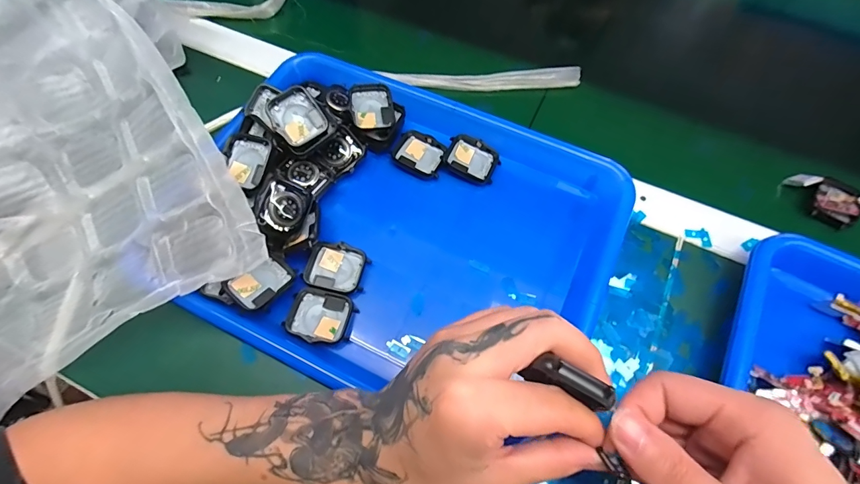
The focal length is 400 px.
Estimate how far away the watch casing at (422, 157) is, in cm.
35.2
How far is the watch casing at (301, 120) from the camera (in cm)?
32.1
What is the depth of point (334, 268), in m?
0.306
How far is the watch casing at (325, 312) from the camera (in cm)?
29.8
